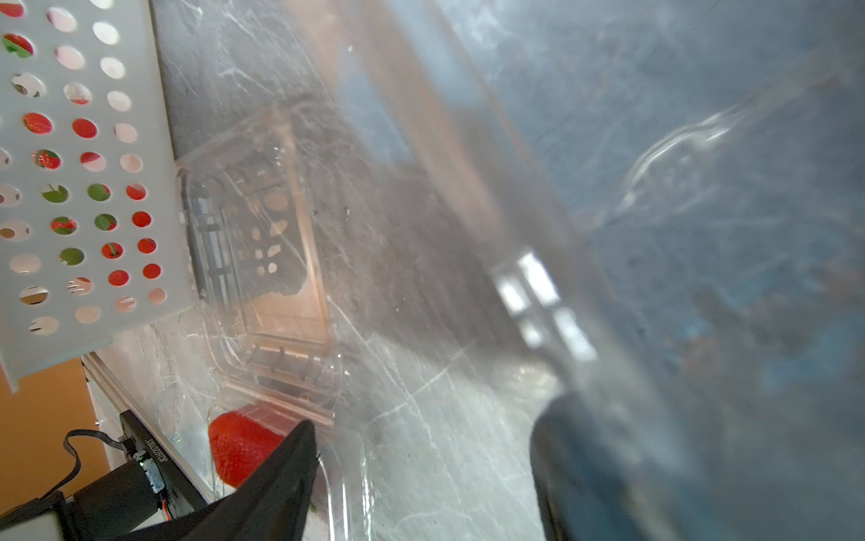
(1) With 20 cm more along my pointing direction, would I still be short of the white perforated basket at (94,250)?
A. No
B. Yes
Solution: A.
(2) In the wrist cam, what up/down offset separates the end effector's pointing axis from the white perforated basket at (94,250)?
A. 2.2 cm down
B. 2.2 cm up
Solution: B.
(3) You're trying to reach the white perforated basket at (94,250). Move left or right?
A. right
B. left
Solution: B.
